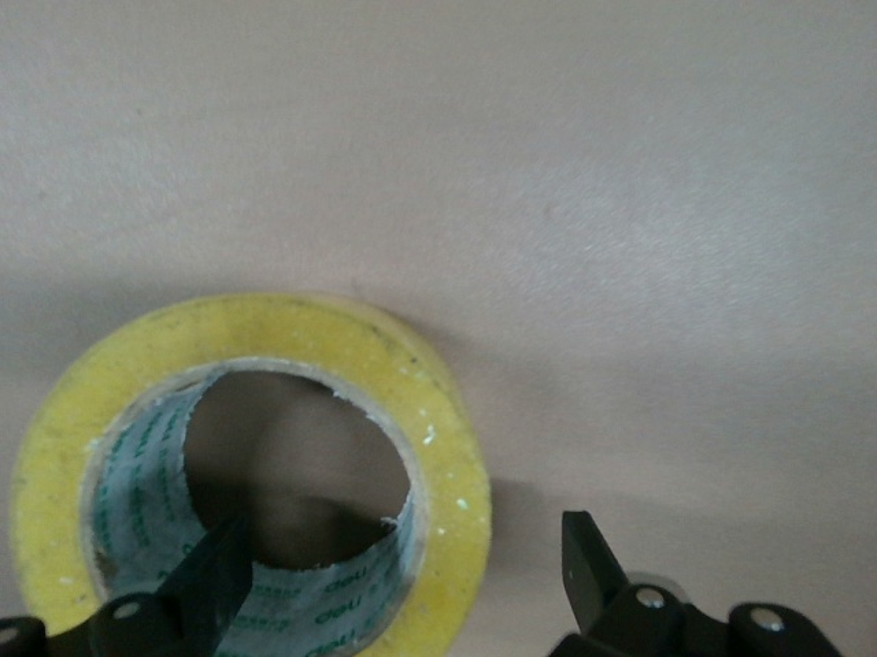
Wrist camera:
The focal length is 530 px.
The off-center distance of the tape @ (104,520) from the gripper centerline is 0.074 m to the left.
